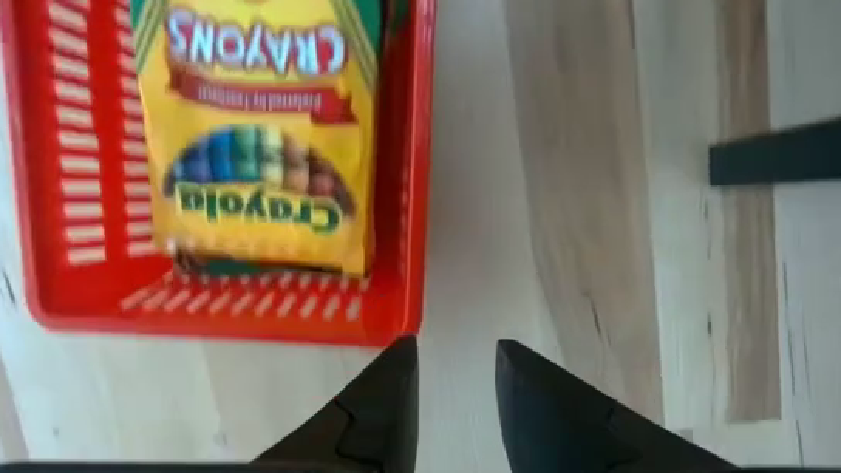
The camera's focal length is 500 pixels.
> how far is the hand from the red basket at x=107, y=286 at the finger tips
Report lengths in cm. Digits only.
11.9
